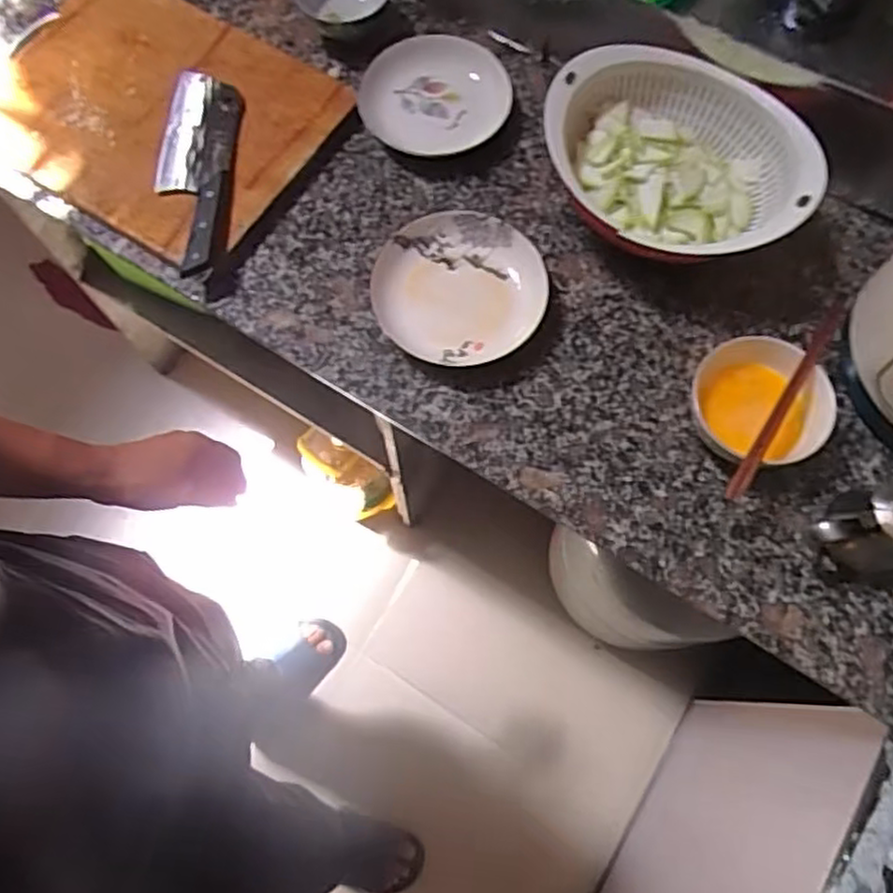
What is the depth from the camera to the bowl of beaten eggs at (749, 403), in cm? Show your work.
Edges: (690, 401), (836, 401)
Real size across the view ≈ 14.3 cm
Apparent size = 836 − 690 = 146 px
Focal length ≈ 730 px
Distance = focal length × real size ÷ apparent size = 730 × 14.3 ÷ 146 = 71.5 cm
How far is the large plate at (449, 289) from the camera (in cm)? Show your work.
Edges: (369, 289), (550, 289)
Real size across the view ≈ 19.2 cm
Apparent size = 550 − 369 = 181 px
Distance = focal length × real size ÷ apparent size = 730 × 19.2 ÷ 181 = 77.4 cm
